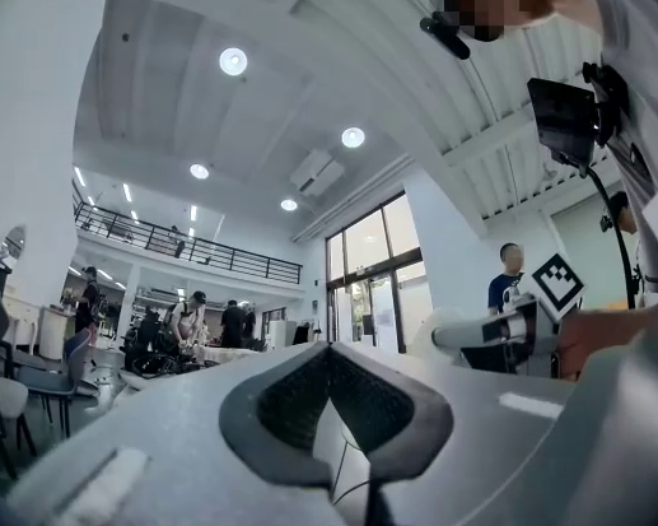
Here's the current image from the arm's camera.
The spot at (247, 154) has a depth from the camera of 4.93 m.
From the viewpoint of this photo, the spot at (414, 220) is 4.02 m away.
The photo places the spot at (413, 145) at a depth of 1.38 m.
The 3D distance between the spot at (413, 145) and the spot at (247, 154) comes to 5.23 m.
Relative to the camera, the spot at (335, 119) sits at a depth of 4.07 m.
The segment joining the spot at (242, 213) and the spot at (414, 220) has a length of 5.57 m.
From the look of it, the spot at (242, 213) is 6.35 m from the camera.
